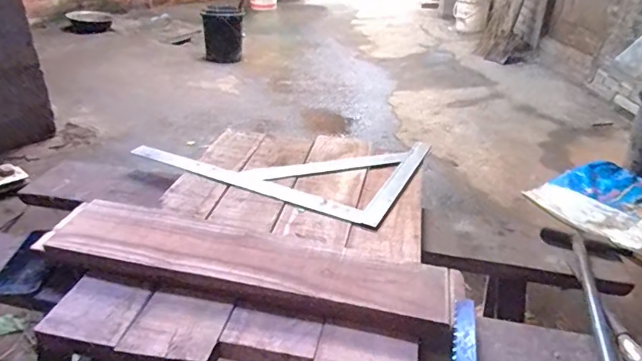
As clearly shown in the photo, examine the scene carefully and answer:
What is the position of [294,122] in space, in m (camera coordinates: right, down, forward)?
(-0.144, -0.324, 2.652)

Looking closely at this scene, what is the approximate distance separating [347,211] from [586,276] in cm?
43.4

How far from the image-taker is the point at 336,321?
2.253 feet

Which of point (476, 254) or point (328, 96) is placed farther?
point (328, 96)

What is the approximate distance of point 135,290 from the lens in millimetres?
734

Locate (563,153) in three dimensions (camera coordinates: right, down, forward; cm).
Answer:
(114.1, -12.8, 220.0)

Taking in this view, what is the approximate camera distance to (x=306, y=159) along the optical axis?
1.11 metres

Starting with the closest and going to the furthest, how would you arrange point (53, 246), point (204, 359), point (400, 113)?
point (204, 359), point (53, 246), point (400, 113)

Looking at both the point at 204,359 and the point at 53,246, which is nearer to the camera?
the point at 204,359

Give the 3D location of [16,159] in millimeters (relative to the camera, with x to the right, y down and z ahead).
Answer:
(-1231, -84, 1980)

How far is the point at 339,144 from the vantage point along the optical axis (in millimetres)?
1193

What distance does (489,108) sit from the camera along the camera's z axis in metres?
2.77

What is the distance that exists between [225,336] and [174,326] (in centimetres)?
7.8

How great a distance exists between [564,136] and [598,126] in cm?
23.9

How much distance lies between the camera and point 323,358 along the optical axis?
2.070 ft

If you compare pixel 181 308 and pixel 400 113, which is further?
pixel 400 113

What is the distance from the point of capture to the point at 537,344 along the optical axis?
0.70 metres

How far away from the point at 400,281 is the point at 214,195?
0.44 metres

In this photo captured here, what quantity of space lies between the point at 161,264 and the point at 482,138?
205.8cm

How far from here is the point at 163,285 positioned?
0.73m

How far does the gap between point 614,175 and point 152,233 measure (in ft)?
6.31

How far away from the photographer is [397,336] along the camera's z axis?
67.0cm

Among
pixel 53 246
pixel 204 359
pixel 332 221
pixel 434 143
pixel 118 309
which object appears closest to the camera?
pixel 204 359
